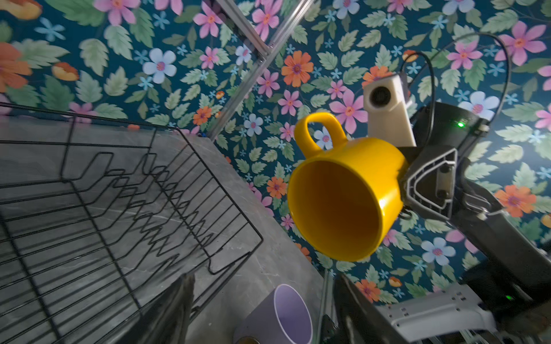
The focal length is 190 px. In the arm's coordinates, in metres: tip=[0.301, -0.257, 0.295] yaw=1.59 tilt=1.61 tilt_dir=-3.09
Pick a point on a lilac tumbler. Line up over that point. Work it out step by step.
Lilac tumbler: at (278, 323)
Going straight down, the gripper lands: below the picture
Offset right in the picture ≈ 0.155 m
Offset up in the picture ≈ 0.111 m
Picture right, in the arm's axes = (cos(yaw), sin(yaw)) = (cos(1.59), sin(1.59)) = (-0.019, 1.000)
Picture up, in the arm's axes = (-sin(yaw), cos(yaw)) = (-1.000, -0.019)
Move = offset right * picture right + offset up * picture up = 0.155 * (-0.019, 1.000) + 0.111 * (-1.000, -0.019) = (-0.114, 0.153) m
New position = tip + move = (0.301, -0.257) + (-0.114, 0.153) = (0.187, -0.104) m
Length of the move = sqrt((-0.114)^2 + 0.153^2) = 0.191 m
Lined up to begin with (within 0.02 m)? 0.191 >= 0.02, so no
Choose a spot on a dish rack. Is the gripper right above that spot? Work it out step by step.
Dish rack: at (119, 213)
Going straight down, the gripper lands: below the picture
Offset right in the picture ≈ -0.129 m
Offset up in the picture ≈ 0.238 m
Picture right, in the arm's axes = (cos(yaw), sin(yaw)) = (cos(1.59), sin(1.59)) = (-0.019, 1.000)
Picture up, in the arm's axes = (-sin(yaw), cos(yaw)) = (-1.000, -0.019)
Move = offset right * picture right + offset up * picture up = -0.129 * (-0.019, 1.000) + 0.238 * (-1.000, -0.019) = (-0.236, -0.134) m
New position = tip + move = (0.301, -0.257) + (-0.236, -0.134) = (0.065, -0.391) m
Length of the move = sqrt((-0.236)^2 + (-0.134)^2) = 0.271 m
Lined up (within 0.02 m)? 0.271 >= 0.02, so no
